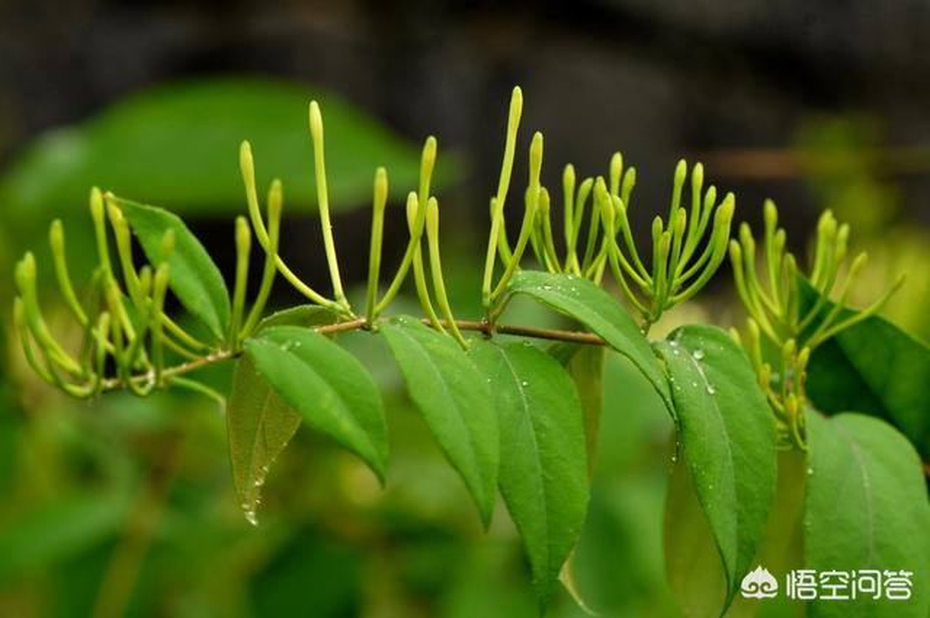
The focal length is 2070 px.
So how far away from us is the brown stem near (359, 326) in this picture?
40.2 centimetres
Give me the depth of the elongated green bud near (324, 201).
40.1 centimetres
Has the cluster of flower buds near (612, 231) got more than 30 centimetres of space between it and the camera?
Yes
What's the camera's distance to the green leaf near (722, 442)?
40.3 centimetres
what is distance of the spot at pixel (765, 434) to the camera
40.7 centimetres
For this image, determine the depth of the spot at pixel (882, 403).
49.1 centimetres
Find the depth of the spot at pixel (824, 393).
49.1 centimetres
What's the distance from my viewpoint to the spot at pixel (539, 480)?
39.1 centimetres
